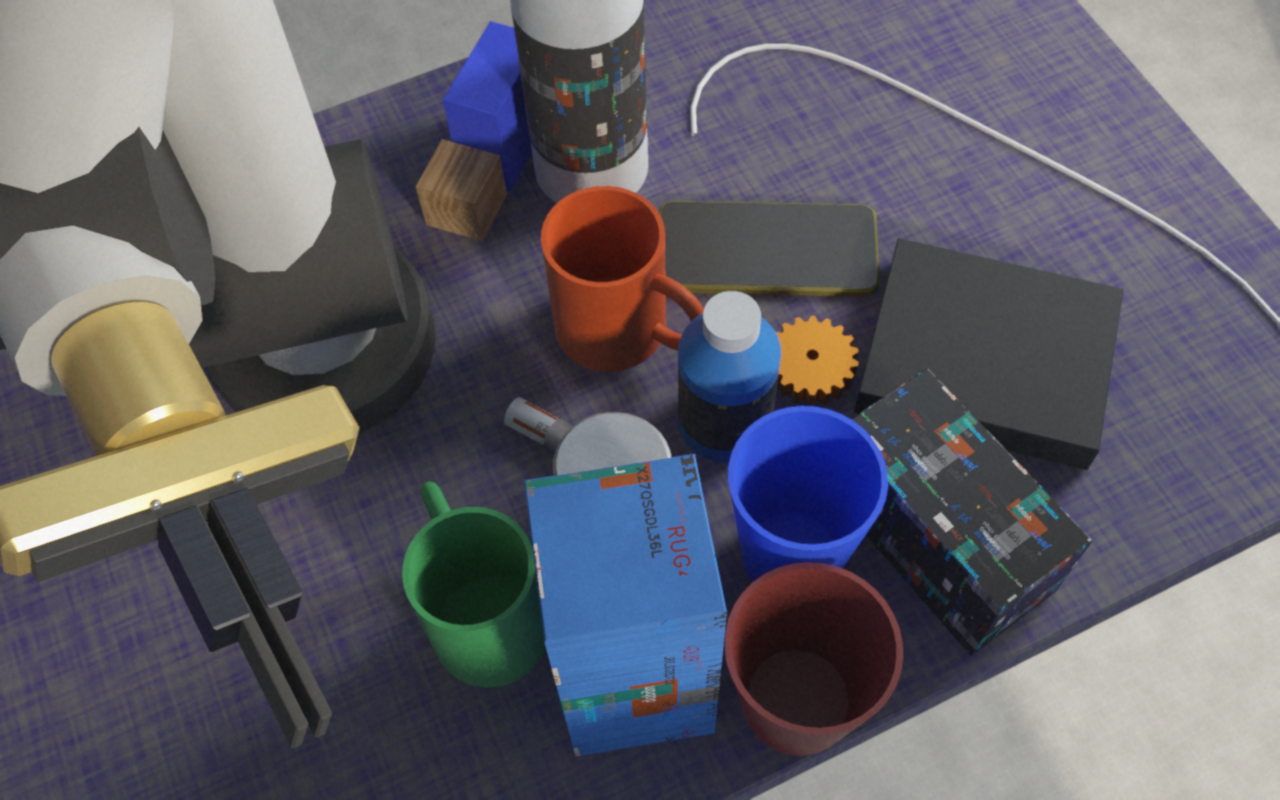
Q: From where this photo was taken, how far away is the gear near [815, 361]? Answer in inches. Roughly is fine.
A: 31 in
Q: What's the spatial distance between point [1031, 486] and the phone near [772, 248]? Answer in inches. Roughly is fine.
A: 10 in
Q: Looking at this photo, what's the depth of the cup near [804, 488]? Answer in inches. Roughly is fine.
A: 29 in
